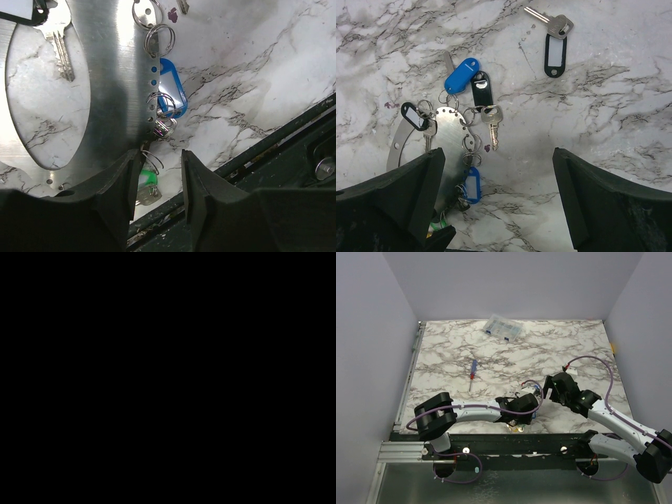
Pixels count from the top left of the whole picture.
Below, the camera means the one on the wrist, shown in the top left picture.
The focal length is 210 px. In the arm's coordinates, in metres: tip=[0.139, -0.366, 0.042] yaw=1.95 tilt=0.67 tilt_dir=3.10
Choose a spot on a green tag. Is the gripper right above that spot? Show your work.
Green tag: at (148, 181)
Where the gripper would land: (152, 142)
Offset right in the image ≈ -0.003 m
Offset up in the image ≈ -0.035 m
Image right, in the arm's axes = (cos(yaw), sin(yaw)) = (cos(1.95), sin(1.95)) = (-0.370, 0.929)
Image up, in the arm's axes = (-sin(yaw), cos(yaw)) = (-0.929, -0.370)
Move = offset right * image right + offset up * image up = -0.003 * (-0.370, 0.929) + (-0.035) * (-0.929, -0.370) = (0.034, 0.010) m
New position = tip + move = (0.139, -0.366) + (0.034, 0.010) = (0.173, -0.356) m
Length of the move = sqrt(0.034^2 + 0.010^2) = 0.035 m
Lined up (within 0.02 m)? 0.035 >= 0.02, so no
